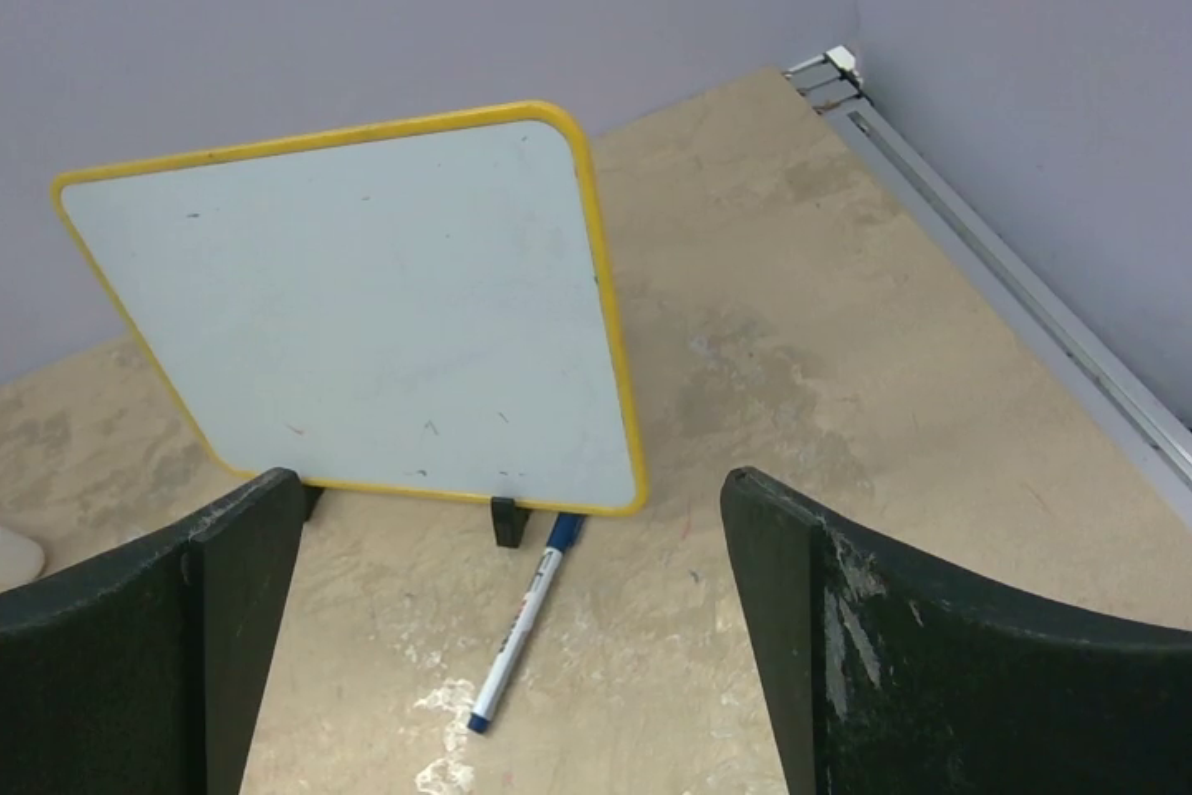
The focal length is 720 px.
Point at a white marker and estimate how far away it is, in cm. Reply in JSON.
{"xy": [567, 522], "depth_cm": 39.6}
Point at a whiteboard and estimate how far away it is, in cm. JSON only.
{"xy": [353, 274], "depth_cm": 33.7}
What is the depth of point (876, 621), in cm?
8.7
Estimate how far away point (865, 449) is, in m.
0.374
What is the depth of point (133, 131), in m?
0.540
